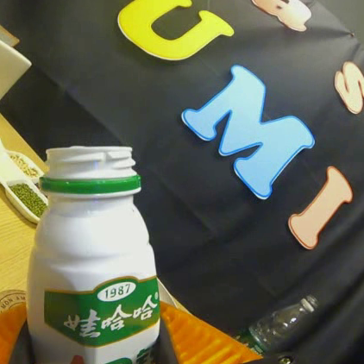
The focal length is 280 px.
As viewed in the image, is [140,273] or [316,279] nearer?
[140,273]

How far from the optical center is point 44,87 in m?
0.630

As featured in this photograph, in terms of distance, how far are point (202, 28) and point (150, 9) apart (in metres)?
0.155

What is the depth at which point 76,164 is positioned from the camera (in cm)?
8.7

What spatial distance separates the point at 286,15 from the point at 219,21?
0.258 metres

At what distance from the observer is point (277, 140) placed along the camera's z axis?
0.719m

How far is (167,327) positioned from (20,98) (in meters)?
0.732

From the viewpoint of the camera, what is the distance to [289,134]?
723 mm

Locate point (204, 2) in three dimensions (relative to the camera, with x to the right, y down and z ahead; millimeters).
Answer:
(118, -592, 670)

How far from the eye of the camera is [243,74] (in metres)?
0.696

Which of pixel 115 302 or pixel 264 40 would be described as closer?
pixel 115 302

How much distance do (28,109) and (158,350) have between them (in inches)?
28.23

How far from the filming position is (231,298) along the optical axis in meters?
0.737

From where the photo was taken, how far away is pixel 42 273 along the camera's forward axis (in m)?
0.082

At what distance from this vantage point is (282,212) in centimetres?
73.6

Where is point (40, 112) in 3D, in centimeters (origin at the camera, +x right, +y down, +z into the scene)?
(-34.6, -21.0, 63.5)

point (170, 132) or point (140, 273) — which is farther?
point (170, 132)
